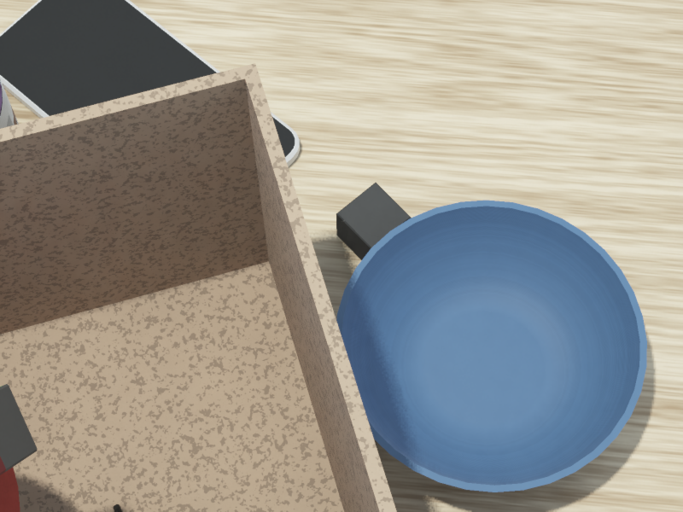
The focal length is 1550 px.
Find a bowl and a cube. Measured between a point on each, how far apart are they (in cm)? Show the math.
Bowl: pixel (493, 346), depth ≈ 70.6 cm
Cube: pixel (368, 219), depth ≈ 71.0 cm
Gap in the image plane ≈ 8.1 cm
Depth gap = 71.0 - 70.6 = 0.4 cm
Total distance = √(gap in the image plane² + depth gap²) = √(8.1² + 0.4²) = 8.1 cm
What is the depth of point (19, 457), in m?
0.52
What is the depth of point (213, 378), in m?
0.70
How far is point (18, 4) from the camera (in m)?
0.79
